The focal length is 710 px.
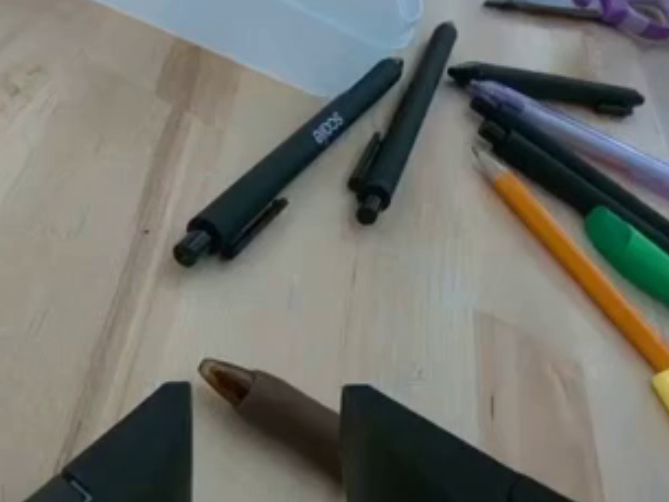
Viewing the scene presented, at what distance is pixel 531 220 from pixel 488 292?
0.05 m

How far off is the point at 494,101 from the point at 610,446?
13.4 centimetres

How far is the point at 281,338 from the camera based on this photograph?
0.17 meters

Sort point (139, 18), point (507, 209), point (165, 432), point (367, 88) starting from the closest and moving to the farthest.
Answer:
1. point (165, 432)
2. point (139, 18)
3. point (367, 88)
4. point (507, 209)

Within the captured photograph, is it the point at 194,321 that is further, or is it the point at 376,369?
the point at 376,369

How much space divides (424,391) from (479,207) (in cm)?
8.6

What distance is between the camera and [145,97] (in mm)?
187

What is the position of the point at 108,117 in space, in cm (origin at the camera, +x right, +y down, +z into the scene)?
(-5.7, -3.4, 17.4)

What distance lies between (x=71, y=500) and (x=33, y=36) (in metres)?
0.15

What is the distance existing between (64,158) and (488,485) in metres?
0.12

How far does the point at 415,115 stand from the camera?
9.63 inches

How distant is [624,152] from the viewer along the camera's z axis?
325 mm

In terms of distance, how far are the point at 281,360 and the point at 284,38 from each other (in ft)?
0.35

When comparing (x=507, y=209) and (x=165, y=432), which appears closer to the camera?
(x=165, y=432)

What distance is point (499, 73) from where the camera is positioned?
0.991ft

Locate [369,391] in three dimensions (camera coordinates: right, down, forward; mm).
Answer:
(5, 20, 103)

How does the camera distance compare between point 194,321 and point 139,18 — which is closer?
point 194,321

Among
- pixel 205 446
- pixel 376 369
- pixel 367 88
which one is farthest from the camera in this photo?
pixel 367 88

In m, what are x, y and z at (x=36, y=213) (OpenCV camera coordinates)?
(-0.064, -0.008, 0.145)

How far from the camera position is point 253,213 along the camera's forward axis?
6.87 inches

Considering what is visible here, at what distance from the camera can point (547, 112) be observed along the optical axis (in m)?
0.30

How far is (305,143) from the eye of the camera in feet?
0.66

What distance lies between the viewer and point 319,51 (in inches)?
8.92
